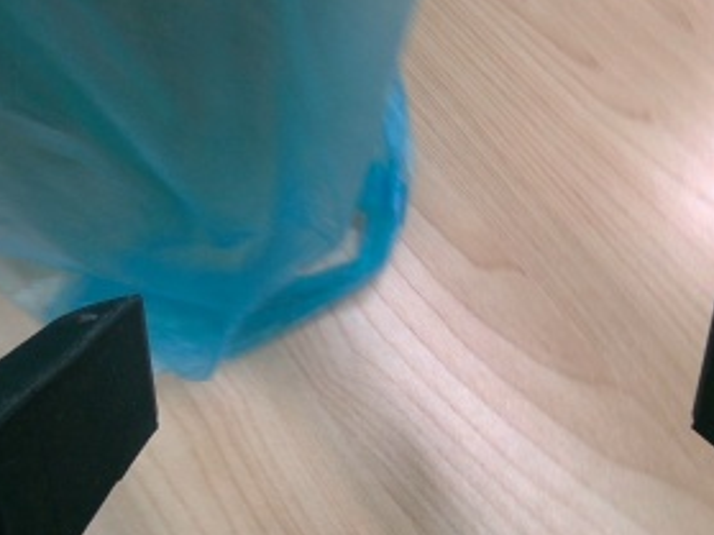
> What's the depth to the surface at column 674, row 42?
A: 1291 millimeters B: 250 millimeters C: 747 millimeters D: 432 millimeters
B
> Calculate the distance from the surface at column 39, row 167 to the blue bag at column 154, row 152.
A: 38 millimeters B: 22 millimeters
A
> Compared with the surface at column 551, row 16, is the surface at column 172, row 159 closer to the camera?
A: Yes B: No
A
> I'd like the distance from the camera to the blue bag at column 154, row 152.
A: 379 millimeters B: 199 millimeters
B
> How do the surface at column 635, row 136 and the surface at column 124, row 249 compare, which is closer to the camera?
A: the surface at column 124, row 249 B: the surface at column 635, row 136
A
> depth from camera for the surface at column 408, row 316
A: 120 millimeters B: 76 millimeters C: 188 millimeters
C
